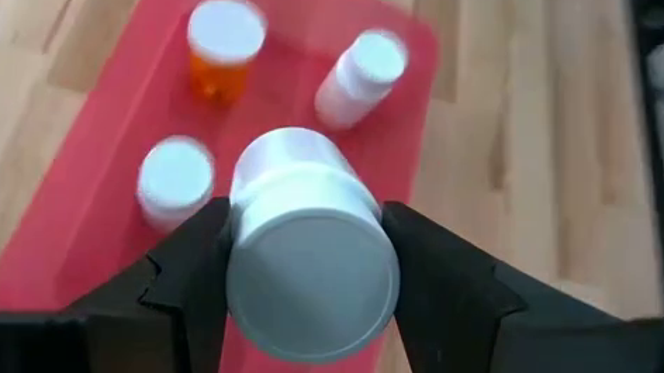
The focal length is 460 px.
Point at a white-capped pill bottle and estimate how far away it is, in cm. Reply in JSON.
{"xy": [310, 256], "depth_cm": 9.3}
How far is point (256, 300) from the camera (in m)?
0.095
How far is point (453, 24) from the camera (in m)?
0.395
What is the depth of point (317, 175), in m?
0.106
